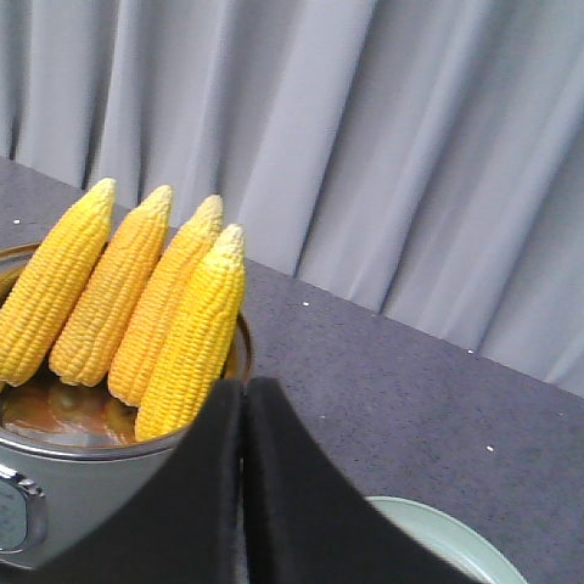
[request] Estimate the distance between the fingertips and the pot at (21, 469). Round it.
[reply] Around 27 centimeters.
